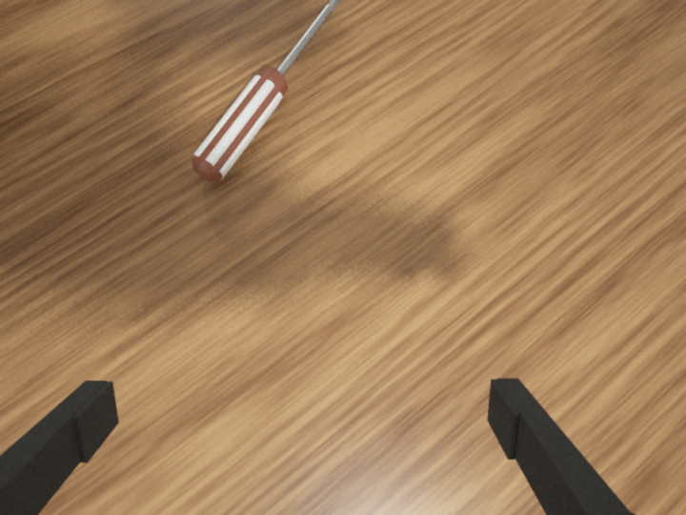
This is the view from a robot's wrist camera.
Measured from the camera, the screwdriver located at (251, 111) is 23.2cm away.
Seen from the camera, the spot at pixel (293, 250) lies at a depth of 23.0cm.
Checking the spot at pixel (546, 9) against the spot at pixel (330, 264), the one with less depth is the spot at pixel (330, 264).
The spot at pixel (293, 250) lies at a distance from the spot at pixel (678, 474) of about 21.1cm.
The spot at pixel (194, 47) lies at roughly 26.4cm from the camera.
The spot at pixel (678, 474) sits 20.6cm from the camera.
